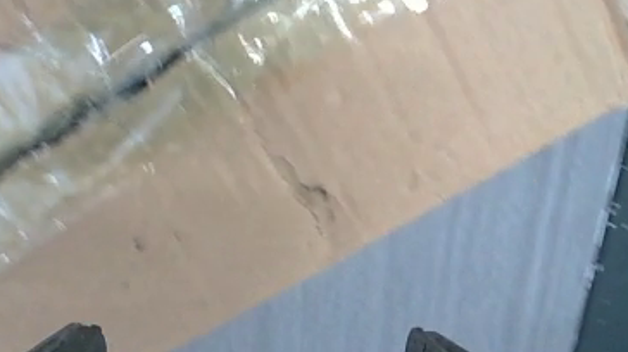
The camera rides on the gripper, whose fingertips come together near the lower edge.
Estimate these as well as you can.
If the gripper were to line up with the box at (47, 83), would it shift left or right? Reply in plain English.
That's left.

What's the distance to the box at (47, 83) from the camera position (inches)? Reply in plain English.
I'd say 7.9 inches.

